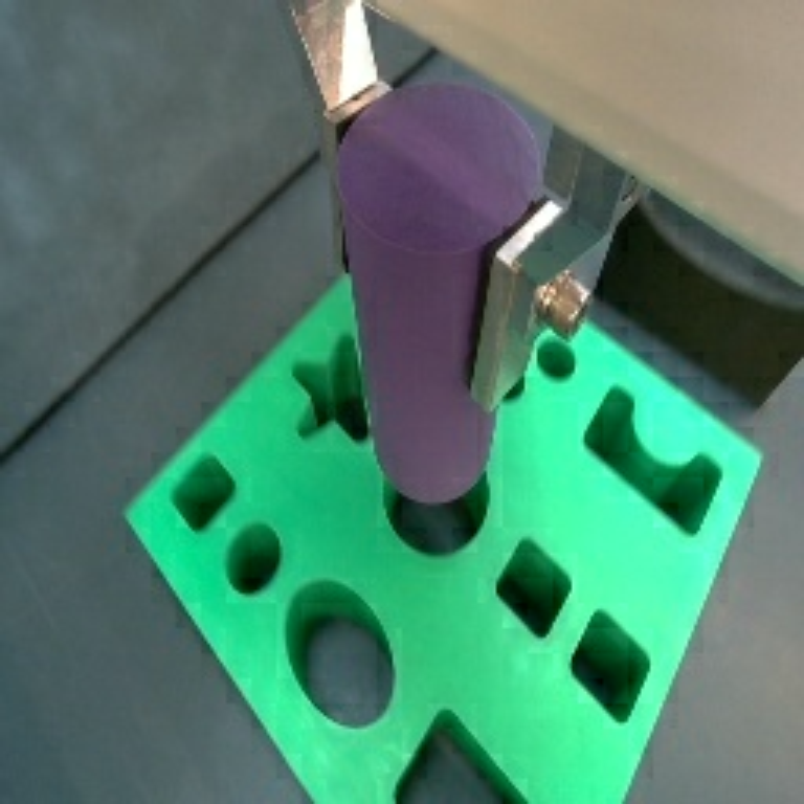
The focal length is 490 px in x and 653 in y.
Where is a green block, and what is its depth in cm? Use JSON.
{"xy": [551, 645], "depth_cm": 21.2}
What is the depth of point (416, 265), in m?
0.108
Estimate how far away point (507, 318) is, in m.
0.112
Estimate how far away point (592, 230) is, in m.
0.100
